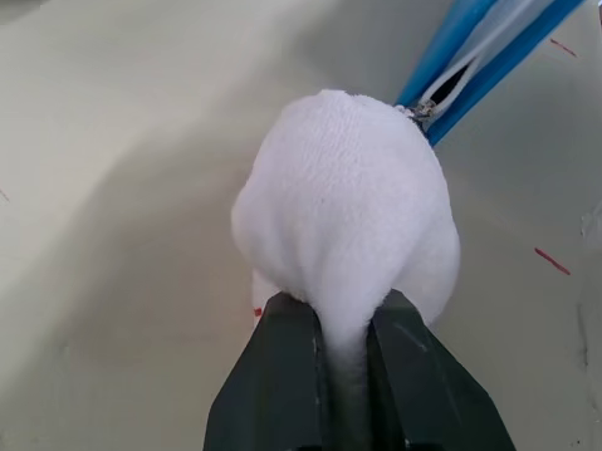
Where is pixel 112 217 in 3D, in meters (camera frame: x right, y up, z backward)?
(-0.049, 0.002, -0.125)

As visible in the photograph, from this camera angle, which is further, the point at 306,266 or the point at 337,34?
the point at 337,34

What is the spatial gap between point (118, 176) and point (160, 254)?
1.02 inches

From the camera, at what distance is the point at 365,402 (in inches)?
2.77

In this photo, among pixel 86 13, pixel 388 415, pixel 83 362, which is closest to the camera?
pixel 388 415

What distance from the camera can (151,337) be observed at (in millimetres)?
113

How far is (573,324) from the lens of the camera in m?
0.178

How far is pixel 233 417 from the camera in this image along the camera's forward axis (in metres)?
0.060

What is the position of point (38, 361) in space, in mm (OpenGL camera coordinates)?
(-56, -29, -101)

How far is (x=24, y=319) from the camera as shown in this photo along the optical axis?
0.104m

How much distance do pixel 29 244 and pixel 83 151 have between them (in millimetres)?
32

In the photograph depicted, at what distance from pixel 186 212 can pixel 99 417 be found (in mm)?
57

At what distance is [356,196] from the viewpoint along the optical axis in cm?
7.9

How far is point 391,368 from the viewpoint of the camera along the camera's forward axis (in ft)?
0.209

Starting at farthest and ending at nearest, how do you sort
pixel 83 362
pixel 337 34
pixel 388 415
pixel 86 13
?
pixel 337 34, pixel 86 13, pixel 83 362, pixel 388 415

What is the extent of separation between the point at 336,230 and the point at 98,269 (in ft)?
0.221

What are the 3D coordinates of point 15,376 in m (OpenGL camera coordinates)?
(-0.059, -0.031, -0.098)

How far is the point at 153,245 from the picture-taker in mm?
126

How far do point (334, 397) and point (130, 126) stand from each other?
106 millimetres

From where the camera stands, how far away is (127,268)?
11.9cm

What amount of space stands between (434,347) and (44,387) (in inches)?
3.15

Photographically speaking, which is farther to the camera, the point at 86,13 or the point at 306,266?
the point at 86,13

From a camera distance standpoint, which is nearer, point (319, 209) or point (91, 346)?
point (319, 209)
